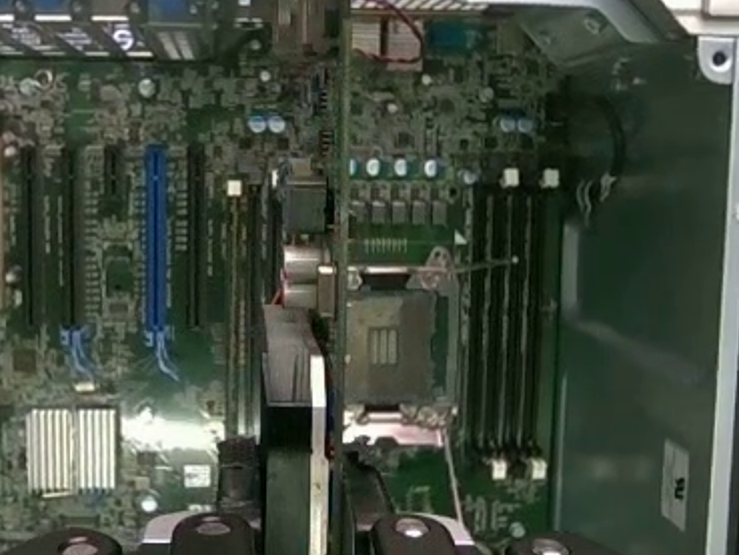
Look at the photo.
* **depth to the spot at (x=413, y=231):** 406 millimetres
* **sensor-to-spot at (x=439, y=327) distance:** 415 millimetres
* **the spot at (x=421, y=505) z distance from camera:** 426 millimetres
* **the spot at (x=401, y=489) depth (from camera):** 424 millimetres
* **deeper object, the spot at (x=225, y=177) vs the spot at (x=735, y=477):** the spot at (x=225, y=177)
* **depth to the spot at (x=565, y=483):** 423 millimetres
